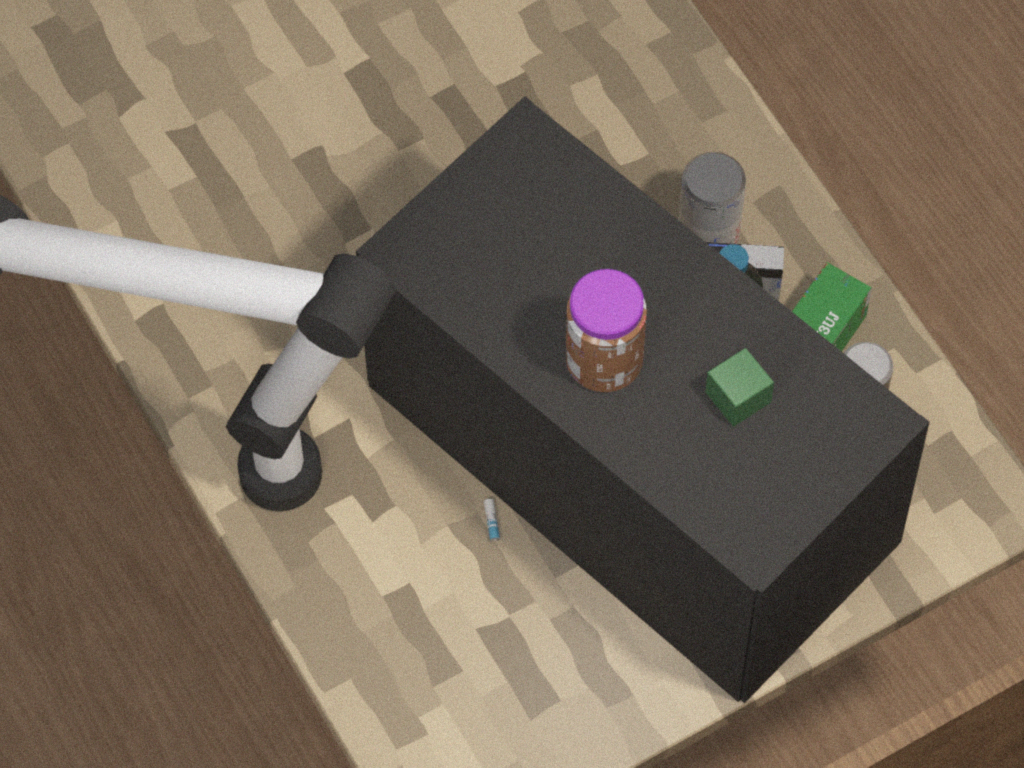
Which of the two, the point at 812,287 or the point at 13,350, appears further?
the point at 13,350

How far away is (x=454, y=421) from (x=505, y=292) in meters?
0.201

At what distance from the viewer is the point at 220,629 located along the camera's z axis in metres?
4.410

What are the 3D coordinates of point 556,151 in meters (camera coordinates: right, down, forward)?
(0.044, -0.228, 3.475)

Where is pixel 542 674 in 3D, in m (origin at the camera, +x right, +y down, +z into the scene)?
(0.030, 0.290, 3.533)

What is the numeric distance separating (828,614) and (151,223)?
836mm

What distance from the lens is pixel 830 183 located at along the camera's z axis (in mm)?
4690

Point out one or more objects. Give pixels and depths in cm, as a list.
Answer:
- box (834,305): 364.2 cm
- battery (491,520): 359.7 cm

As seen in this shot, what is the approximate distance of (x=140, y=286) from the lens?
10.607 ft

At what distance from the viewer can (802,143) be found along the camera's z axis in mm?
4718

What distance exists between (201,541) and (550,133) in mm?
1159

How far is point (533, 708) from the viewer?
3517mm

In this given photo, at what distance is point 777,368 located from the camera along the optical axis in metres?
3.368

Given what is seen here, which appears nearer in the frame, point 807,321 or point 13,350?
point 807,321

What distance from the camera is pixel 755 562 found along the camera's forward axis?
327.9cm

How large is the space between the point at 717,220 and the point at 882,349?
0.238 meters

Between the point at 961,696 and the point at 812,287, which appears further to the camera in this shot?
the point at 812,287

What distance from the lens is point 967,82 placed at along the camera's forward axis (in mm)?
4759
